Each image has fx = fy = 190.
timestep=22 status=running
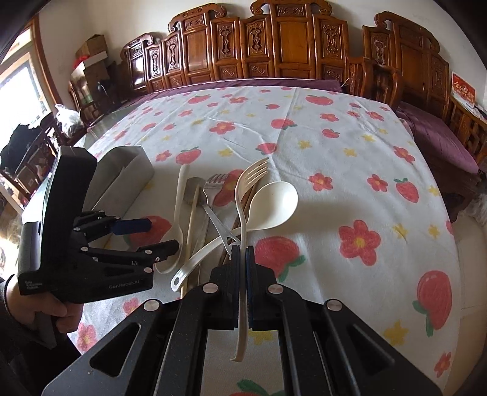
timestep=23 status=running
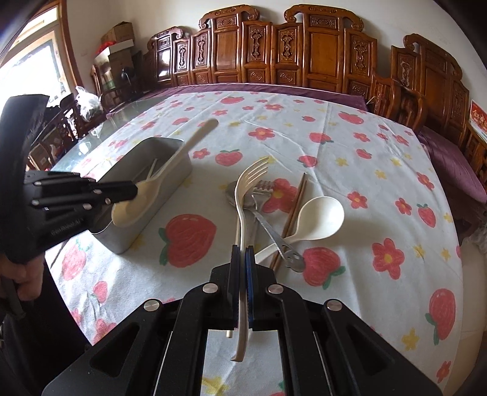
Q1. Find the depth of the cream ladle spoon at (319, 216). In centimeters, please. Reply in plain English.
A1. That's 22.0 cm.

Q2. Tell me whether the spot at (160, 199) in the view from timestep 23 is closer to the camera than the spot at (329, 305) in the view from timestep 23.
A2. no

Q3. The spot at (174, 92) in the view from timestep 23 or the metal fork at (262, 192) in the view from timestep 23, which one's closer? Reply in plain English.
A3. The metal fork at (262, 192) in the view from timestep 23, it seems.

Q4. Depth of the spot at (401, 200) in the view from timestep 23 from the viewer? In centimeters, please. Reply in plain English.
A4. Roughly 22.9 cm.

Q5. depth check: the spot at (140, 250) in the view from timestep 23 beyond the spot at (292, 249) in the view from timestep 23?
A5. yes

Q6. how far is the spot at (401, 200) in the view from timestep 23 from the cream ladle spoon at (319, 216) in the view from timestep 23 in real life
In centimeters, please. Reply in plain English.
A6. I'd say 16.9 cm.

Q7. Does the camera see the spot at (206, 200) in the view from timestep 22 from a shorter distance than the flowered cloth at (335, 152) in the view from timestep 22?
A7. yes

